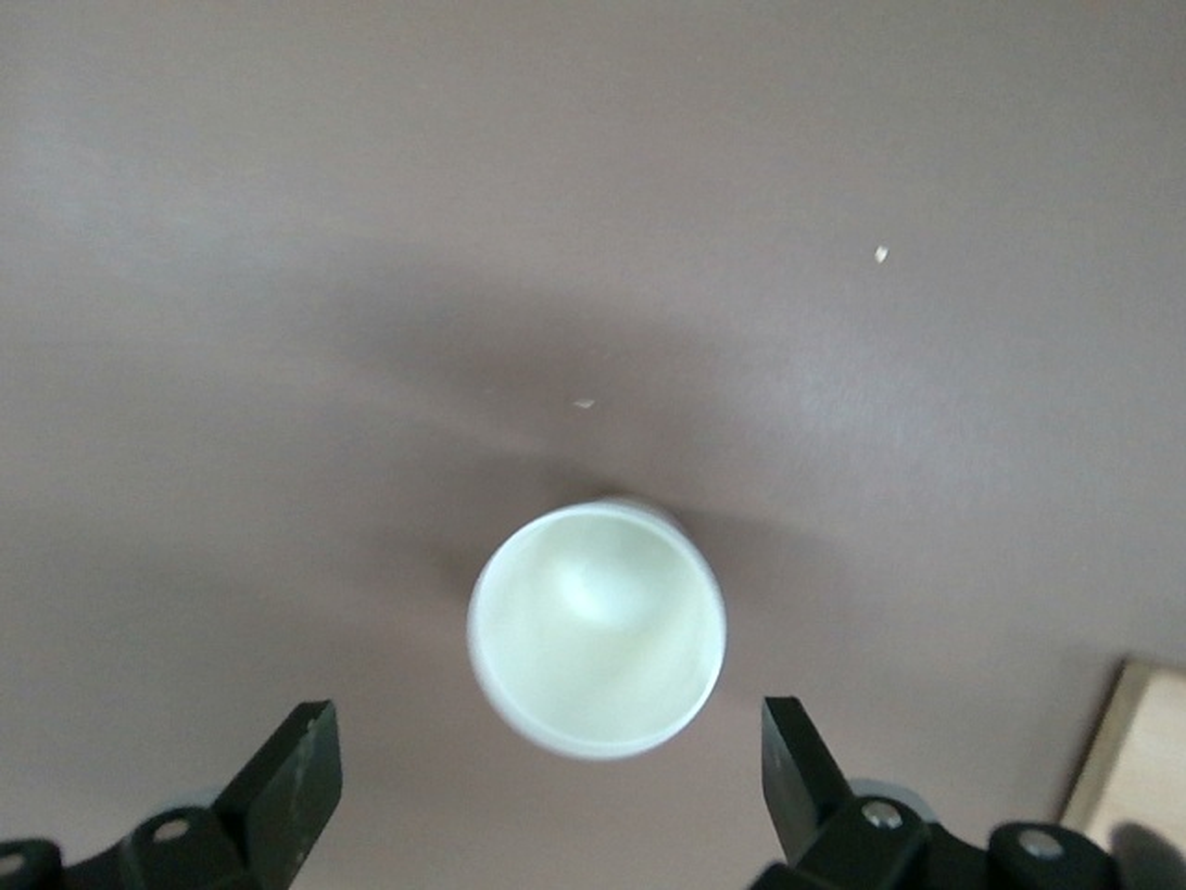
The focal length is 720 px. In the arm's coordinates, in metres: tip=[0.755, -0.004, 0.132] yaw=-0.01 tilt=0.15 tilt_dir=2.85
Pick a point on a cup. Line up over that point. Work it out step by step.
Cup: pixel (595, 629)
Going straight down, the gripper lands at: (613, 569)
Offset right in the picture: about -0.007 m
Offset up in the picture: about -0.023 m
Picture right, in the arm's axes = (cos(yaw), sin(yaw)) = (cos(-0.01), sin(-0.01)) = (1.000, -0.010)
Picture up, in the arm's axes = (-sin(yaw), cos(yaw)) = (0.010, 1.000)
Move = offset right * picture right + offset up * picture up = -0.007 * (1.000, -0.010) + (-0.023) * (0.010, 1.000) = (-0.007, -0.023) m
New position = tip + move = (0.755, -0.004) + (-0.007, -0.023) = (0.748, -0.027) m
Distance to move = sqrt((-0.007)^2 + (-0.023)^2) = 0.024 m
Lined up to begin with (within 0.02 m)? 0.024 >= 0.02, so no
